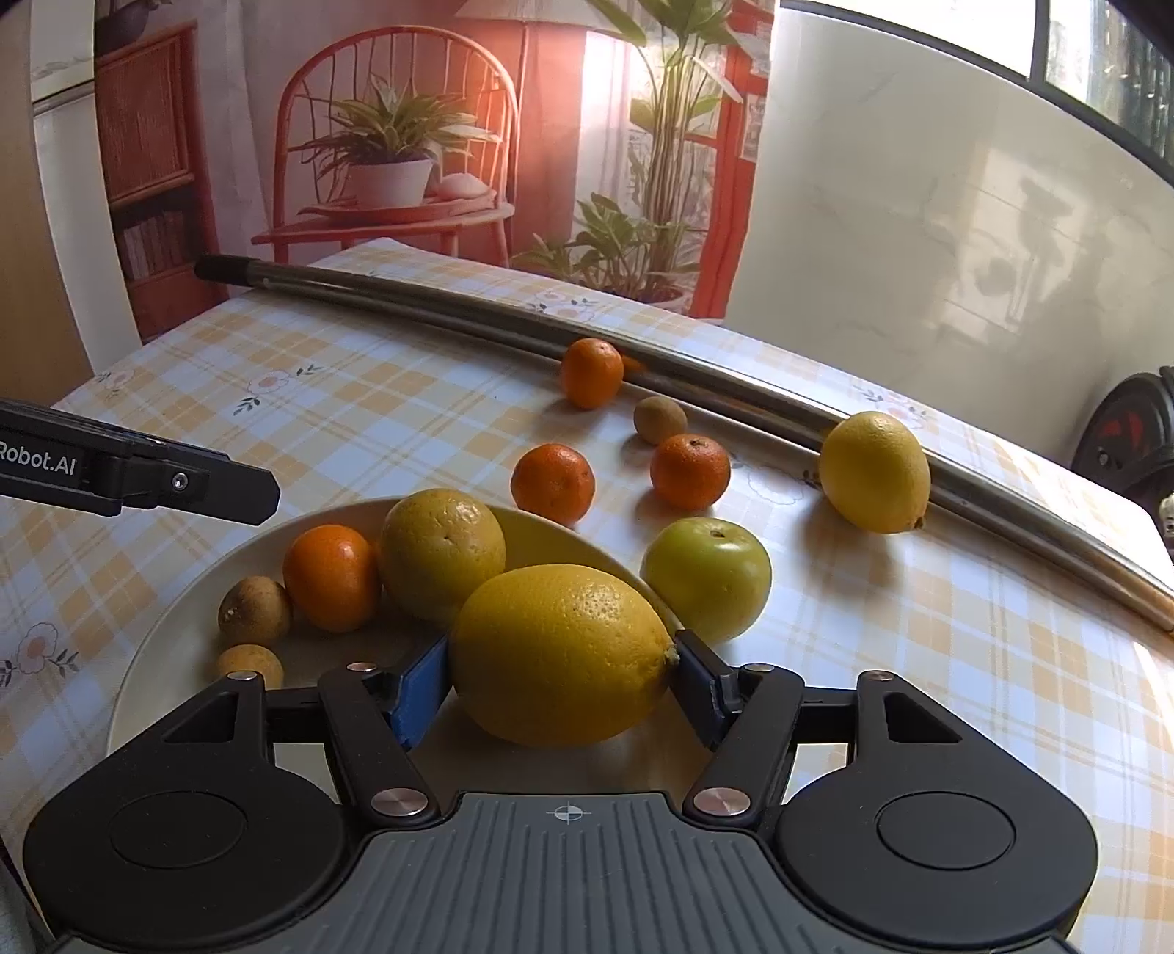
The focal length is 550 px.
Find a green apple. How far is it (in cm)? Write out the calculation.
Position in the image: (706, 568)
Edges: (670, 524), (754, 621)
Apparent span = √((754 - 670)² + (621 - 524)²) = 128 px
Physical span ≈ 4.6 cm
Distance = focal length · physical span / apparent span = 550 · 4.6 / 128 = 19.8 cm
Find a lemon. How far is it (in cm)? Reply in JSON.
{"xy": [560, 654], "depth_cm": 11.5}
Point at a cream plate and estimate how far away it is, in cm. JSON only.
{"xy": [658, 753], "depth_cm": 16.0}
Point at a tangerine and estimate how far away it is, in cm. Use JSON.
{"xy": [332, 568], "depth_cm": 17.5}
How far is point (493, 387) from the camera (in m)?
0.327
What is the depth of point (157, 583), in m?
0.201
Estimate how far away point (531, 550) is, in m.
0.205
